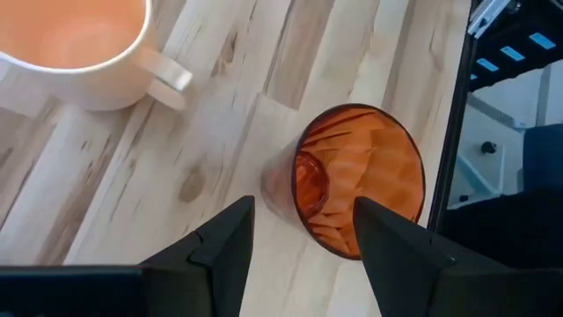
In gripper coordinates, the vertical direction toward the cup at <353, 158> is down.
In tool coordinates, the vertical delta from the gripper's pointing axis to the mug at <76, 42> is 6.7 cm up.
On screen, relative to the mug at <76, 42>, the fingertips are lower.
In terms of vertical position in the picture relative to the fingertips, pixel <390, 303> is further down.
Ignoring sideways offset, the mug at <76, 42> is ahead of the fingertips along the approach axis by 14.8 cm.
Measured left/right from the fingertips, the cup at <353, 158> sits 4.5 cm to the right.
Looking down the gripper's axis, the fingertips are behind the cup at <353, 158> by 12.0 cm.
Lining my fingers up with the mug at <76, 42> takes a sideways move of 17.7 cm to the left.
